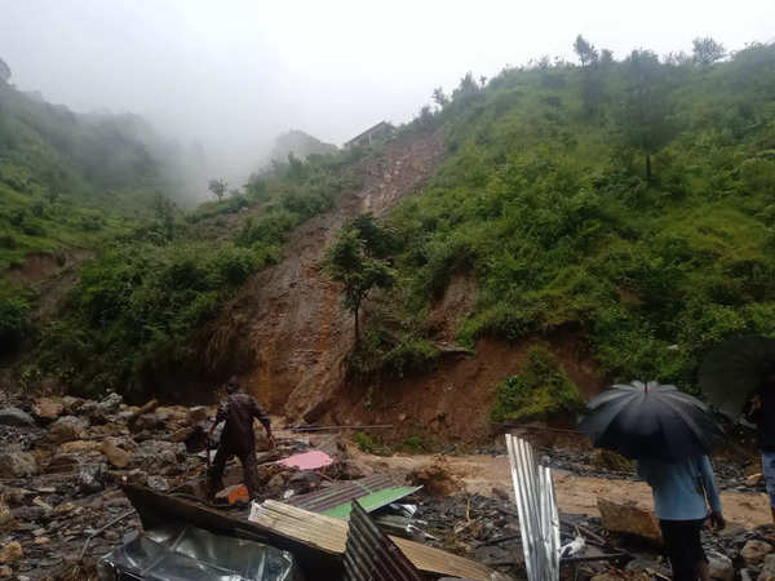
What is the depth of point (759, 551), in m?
4.043
